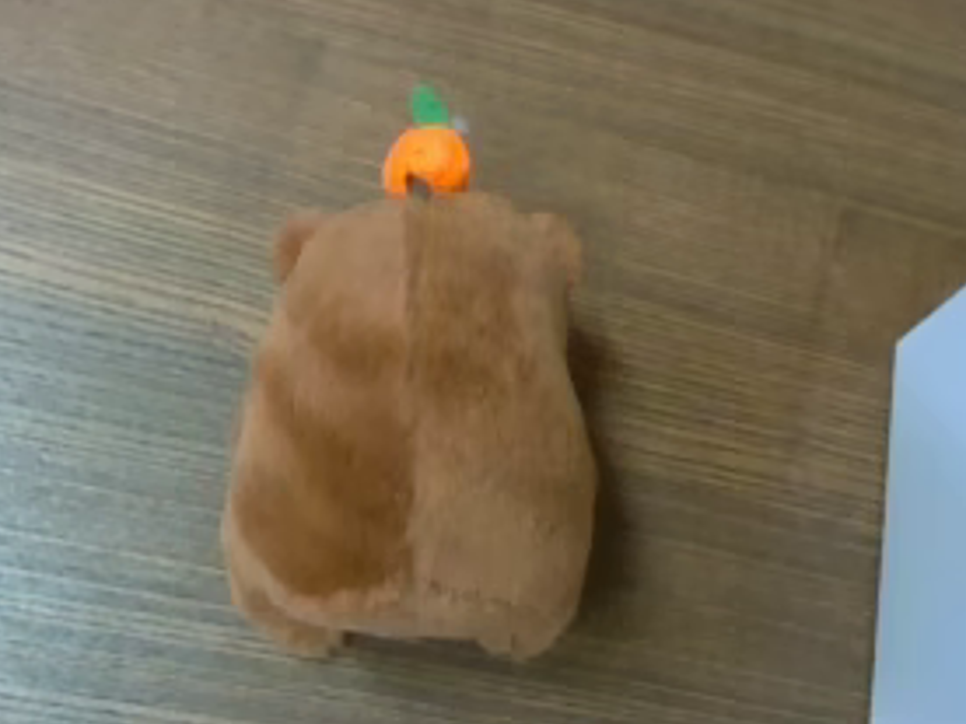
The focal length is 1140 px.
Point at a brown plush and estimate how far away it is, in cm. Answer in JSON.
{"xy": [407, 491], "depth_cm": 21.7}
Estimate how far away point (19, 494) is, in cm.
27.8
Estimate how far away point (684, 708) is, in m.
0.30
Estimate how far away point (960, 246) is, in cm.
36.2
